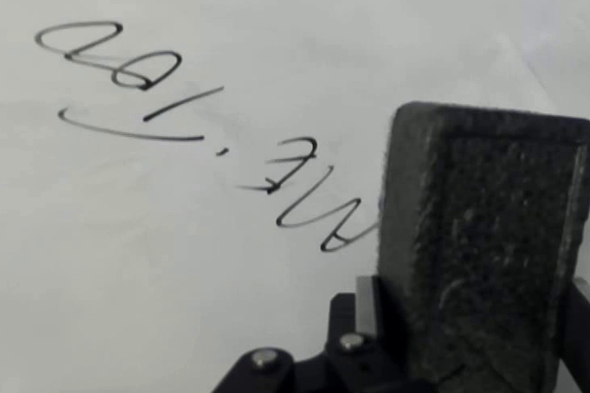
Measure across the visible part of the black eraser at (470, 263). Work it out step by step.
True size ~ 5.1 cm
Opposite edges: (378, 248), (570, 280)
Size in pixels = sqrt((570 - 378)**2 + (280 - 248)**2) = 195 px
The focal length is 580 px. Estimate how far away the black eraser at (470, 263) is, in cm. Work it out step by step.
Depth = focal length * true size / size in pixels = 580 * 5.1 / 195 = 15.2 cm
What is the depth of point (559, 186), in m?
0.145
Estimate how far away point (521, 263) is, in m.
0.147
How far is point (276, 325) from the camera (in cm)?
19.8
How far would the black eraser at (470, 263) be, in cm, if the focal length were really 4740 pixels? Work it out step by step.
Depth = focal length * true size / size in pixels = 4740 * 5.1 / 195 = 124.0 cm
